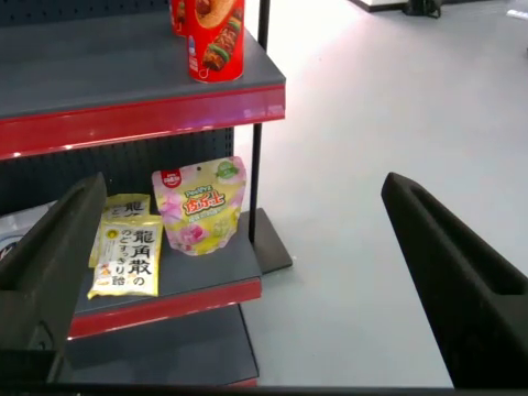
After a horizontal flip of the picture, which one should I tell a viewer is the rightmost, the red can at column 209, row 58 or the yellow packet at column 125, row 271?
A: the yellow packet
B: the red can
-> A
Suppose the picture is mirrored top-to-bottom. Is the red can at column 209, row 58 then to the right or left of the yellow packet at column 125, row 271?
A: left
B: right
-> B
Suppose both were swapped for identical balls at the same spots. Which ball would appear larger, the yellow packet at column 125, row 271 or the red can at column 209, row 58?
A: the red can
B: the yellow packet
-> A
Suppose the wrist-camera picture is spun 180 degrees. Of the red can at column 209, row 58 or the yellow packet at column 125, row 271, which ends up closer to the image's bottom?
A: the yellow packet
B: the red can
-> B
